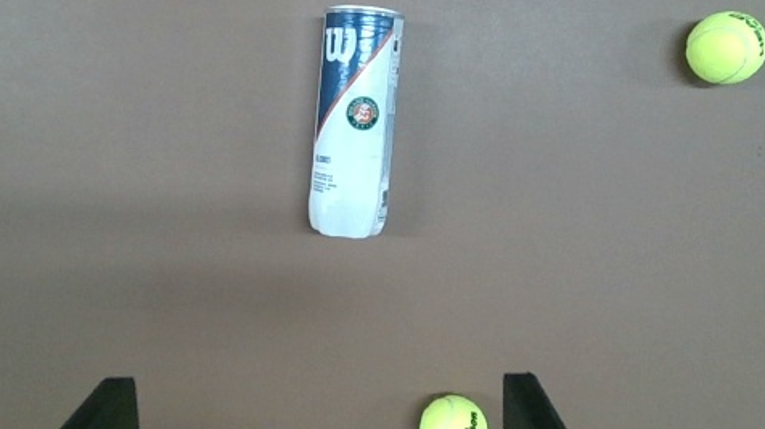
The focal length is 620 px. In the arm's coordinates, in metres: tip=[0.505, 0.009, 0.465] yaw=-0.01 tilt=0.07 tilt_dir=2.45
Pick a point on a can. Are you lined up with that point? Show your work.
Can: pixel (349, 192)
Going straight down, the gripper lands at: (371, 192)
Offset right in the picture ≈ -0.020 m
Offset up in the picture ≈ 0.001 m
Picture right, in the arm's axes = (cos(yaw), sin(yaw)) = (cos(-0.01), sin(-0.01)) = (1.000, -0.010)
Picture up, in the arm's axes = (-sin(yaw), cos(yaw)) = (0.010, 1.000)
Move = offset right × picture right + offset up × picture up = -0.020 × (1.000, -0.010) + 0.001 × (0.010, 1.000) = (-0.020, 0.001) m
New position = tip + move = (0.505, 0.009) + (-0.020, 0.001) = (0.485, 0.010) m
Distance to move = √((-0.020)² + 0.001²) = 0.02002 m
Lined up (within 0.02 m)? 0.02002 ≥ 0.02, so no
